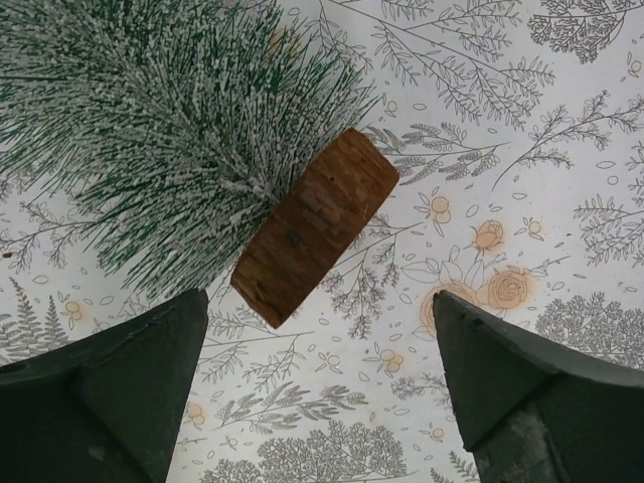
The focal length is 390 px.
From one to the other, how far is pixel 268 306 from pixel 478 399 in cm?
8.4

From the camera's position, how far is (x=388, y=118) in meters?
0.238

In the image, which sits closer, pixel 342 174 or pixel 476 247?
pixel 342 174

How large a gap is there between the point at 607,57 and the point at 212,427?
1.150 feet

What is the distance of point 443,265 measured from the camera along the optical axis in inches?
10.09

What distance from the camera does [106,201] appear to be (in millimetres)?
249

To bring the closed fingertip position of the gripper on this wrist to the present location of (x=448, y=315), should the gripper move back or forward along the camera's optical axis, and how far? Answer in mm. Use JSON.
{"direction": "back", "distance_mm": 20}

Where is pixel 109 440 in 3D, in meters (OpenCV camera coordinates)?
(-0.045, 0.041, 0.081)

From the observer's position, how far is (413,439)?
282 millimetres

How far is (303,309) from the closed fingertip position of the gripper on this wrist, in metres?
0.116

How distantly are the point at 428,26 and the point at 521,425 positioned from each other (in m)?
0.222

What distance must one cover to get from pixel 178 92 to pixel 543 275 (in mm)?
257

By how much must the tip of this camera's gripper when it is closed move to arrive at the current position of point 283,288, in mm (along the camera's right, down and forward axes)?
(-13, -3, -1)

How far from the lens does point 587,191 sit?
0.808 feet

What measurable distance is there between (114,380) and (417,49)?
0.229 metres

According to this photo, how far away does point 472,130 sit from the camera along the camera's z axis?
239mm

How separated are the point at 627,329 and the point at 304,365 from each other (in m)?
0.222

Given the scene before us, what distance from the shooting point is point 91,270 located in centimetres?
25.8

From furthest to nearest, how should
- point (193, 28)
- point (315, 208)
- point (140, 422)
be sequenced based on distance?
point (193, 28) > point (315, 208) > point (140, 422)

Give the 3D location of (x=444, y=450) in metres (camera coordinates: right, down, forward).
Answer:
(0.088, 0.150, 0.284)

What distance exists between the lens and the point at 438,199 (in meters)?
0.248

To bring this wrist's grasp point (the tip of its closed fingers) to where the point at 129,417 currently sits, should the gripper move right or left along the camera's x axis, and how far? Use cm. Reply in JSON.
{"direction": "left", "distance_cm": 4.3}

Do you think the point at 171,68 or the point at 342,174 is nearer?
the point at 342,174

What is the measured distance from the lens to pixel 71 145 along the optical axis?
0.242 meters

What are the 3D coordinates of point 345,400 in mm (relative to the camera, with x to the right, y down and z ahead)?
(16, 110, 276)

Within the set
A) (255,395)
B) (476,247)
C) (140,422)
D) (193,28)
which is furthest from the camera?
(255,395)

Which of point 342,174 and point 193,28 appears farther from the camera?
point 193,28
